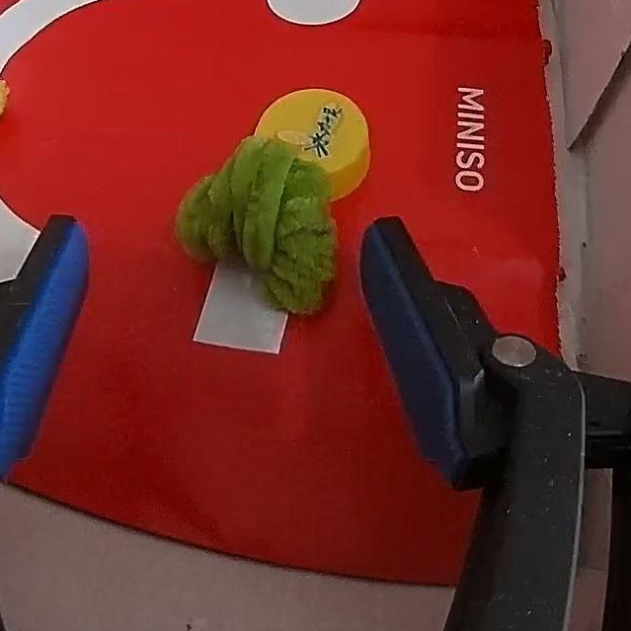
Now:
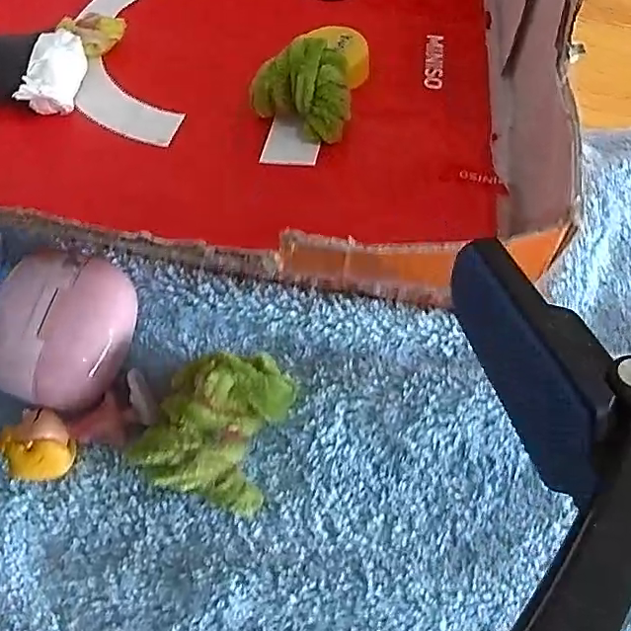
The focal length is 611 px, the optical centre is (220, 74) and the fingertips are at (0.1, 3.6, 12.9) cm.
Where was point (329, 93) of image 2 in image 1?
[298, 247]
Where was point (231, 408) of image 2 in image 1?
out of view
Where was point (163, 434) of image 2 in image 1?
out of view
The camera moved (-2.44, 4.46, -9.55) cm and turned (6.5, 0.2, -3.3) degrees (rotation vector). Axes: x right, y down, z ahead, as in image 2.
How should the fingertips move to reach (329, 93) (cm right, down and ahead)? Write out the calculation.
In image 1: (298, 247)
Lens distortion: small
Without the rotation = (298, 247) rotated by (-6.5, -0.2, 3.3) degrees = (286, 329)
Parallax in y = 329 - 93 = 236 px
Pixels from centre = 329 - 74 = 255 px
Depth = (focal length · move down - pixels from centre · move ahead) / parallax = (611 · 4.46 - 255 · (-9.55)) / 236 = (2725.06 - (-2435.25)) / 236 = 5160.31 / 236 = 21.9 cm
Right of the camera = (x - centre x) · depth / focal length = (329 - 220) · 21.9 / 611 = 3.9 cm
Down from the camera = (y - centre y) · depth / focal length = (93 - 74) · 21.9 / 611 = 0.7 cm
From the fingertips = (right, down, depth) - fingertips = (3.9, 0.7, 21.9) - (0.1, 3.6, 12.9) = (3.8, -2.9, 9.0) cm
Between the fingers? no
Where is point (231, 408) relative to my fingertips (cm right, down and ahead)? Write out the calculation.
In image 1: out of view, so can't triangulate
Estimated depth ≈ 14.0 cm
Right of the camera ≈ 0.3 cm
Down from the camera ≈ 8.5 cm
From the fingertips = (right, down, depth) - fingertips = (0.3, 8.5, 14.0) - (0.1, 3.6, 12.9) = (0.2, 4.9, 1.1) cm
Between the fingers? no
